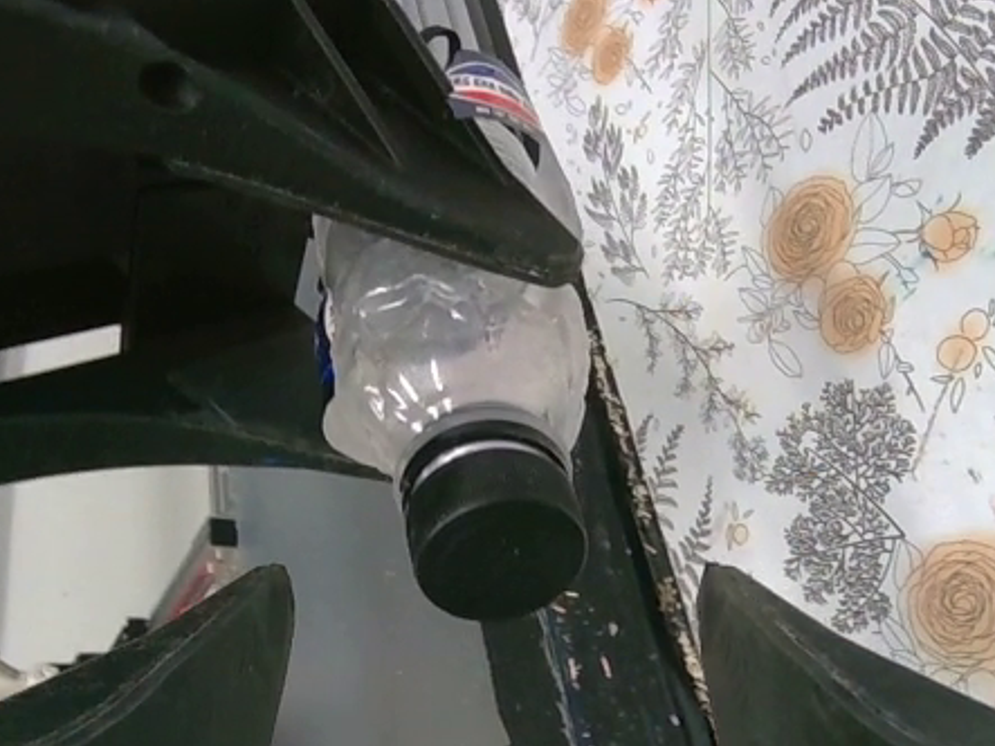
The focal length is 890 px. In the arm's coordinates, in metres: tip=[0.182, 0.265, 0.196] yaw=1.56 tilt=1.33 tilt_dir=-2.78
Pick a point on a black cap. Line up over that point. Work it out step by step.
Black cap: pixel (490, 515)
Going straight down, the gripper lands at: (495, 581)
Error right in the image ≈ 0.010 m
Error up in the image ≈ 0.008 m
Image right, in the arm's axes = (cos(yaw), sin(yaw)) = (cos(1.56), sin(1.56)) = (0.011, 1.000)
Image up, in the arm's axes = (-sin(yaw), cos(yaw)) = (-1.000, 0.011)
Move = error right · image right + error up · image up = 0.010 · (0.011, 1.000) + 0.008 · (-1.000, 0.011) = (-0.008, 0.010) m
New position = tip + move = (0.182, 0.265) + (-0.008, 0.010) = (0.174, 0.275) m
Length of the move = √((-0.008)² + 0.010²) = 0.013 m
Lined up already (within 0.02 m)? 0.013 < 0.02, so yes
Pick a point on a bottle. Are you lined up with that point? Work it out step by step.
Bottle: pixel (454, 362)
Going straight down, the gripper lands at: (495, 581)
Error right in the image ≈ -0.005 m
Error up in the image ≈ 0.039 m
Image right, in the arm's axes = (cos(yaw), sin(yaw)) = (cos(1.56), sin(1.56)) = (0.011, 1.000)
Image up, in the arm's axes = (-sin(yaw), cos(yaw)) = (-1.000, 0.011)
Move = error right · image right + error up · image up = -0.005 · (0.011, 1.000) + 0.039 · (-1.000, 0.011) = (-0.039, -0.005) m
New position = tip + move = (0.182, 0.265) + (-0.039, -0.005) = (0.143, 0.260) m
Length of the move = √((-0.039)² + (-0.005)²) = 0.039 m
Lined up (within 0.02 m)? 0.039 ≥ 0.02, so no
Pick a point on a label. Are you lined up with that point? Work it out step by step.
Label: pixel (486, 88)
Going straight down, the gripper lands at: (495, 581)
Error right in the image ≈ -0.013 m
Error up in the image ≈ 0.108 m
Image right, in the arm's axes = (cos(yaw), sin(yaw)) = (cos(1.56), sin(1.56)) = (0.011, 1.000)
Image up, in the arm's axes = (-sin(yaw), cos(yaw)) = (-1.000, 0.011)
Move = error right · image right + error up · image up = -0.013 · (0.011, 1.000) + 0.108 · (-1.000, 0.011) = (-0.108, -0.012) m
New position = tip + move = (0.182, 0.265) + (-0.108, -0.012) = (0.074, 0.253) m
Length of the move = √((-0.108)² + (-0.012)²) = 0.109 m
Lined up (within 0.02 m)? 0.109 ≥ 0.02, so no
